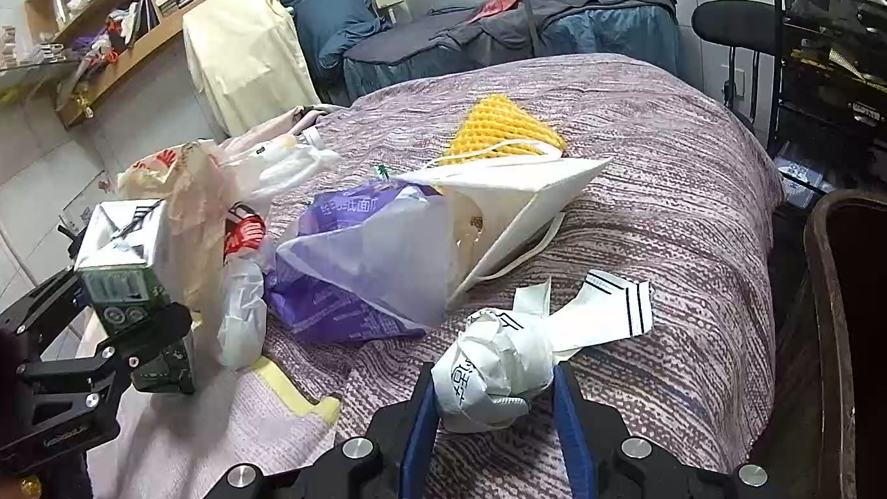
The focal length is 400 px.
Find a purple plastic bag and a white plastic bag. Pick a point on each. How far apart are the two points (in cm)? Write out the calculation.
Purple plastic bag: at (391, 265), depth: about 15.6 cm
White plastic bag: at (244, 309), depth: about 17.4 cm
Difference across the image: about 9.0 cm
Depth difference = 17.4 - 15.6 = 1.8 cm
Straight-line distance = sqrt(difference across the image^2 + depth difference^2) = sqrt(9.0^2 + 1.8^2) = 9.2 cm
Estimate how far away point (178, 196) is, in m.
0.148
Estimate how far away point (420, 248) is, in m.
0.161
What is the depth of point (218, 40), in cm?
108.4
